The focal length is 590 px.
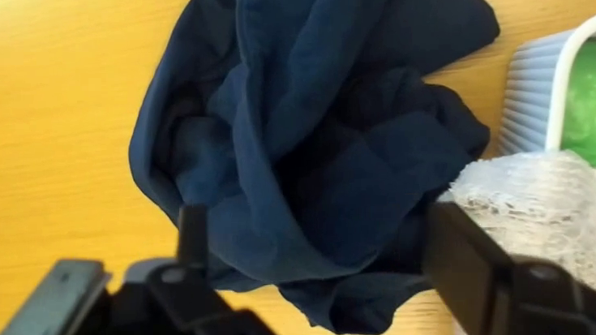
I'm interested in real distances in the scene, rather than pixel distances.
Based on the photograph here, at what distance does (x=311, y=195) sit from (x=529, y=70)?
0.137 m

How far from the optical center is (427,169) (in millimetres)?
337

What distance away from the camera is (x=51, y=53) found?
489 mm

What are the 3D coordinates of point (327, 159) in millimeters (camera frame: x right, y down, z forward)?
(16, -5, 341)

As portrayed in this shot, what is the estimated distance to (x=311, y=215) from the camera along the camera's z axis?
31.6 cm

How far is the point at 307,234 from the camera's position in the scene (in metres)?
0.303

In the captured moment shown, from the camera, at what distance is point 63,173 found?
0.504m

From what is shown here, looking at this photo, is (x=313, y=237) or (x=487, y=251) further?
(x=313, y=237)

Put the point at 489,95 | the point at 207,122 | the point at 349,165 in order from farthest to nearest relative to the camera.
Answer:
the point at 489,95 > the point at 207,122 > the point at 349,165

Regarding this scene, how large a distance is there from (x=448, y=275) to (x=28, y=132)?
1.450 ft

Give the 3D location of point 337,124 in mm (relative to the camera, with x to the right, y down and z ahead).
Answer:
(23, -26, 360)

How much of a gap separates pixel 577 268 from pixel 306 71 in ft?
0.515

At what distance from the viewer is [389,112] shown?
1.286 feet

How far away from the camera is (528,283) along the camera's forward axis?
0.128 meters

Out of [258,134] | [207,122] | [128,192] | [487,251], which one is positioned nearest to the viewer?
[487,251]

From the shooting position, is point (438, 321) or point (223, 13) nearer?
point (223, 13)

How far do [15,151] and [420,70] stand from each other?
1.149ft

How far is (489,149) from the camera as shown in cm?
43.1

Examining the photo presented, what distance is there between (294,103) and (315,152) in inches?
1.91

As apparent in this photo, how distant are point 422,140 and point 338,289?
0.106 m

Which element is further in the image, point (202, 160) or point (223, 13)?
point (223, 13)

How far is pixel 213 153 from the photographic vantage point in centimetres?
36.6

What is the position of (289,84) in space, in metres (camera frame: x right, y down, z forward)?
(-0.005, -0.043, 0.311)
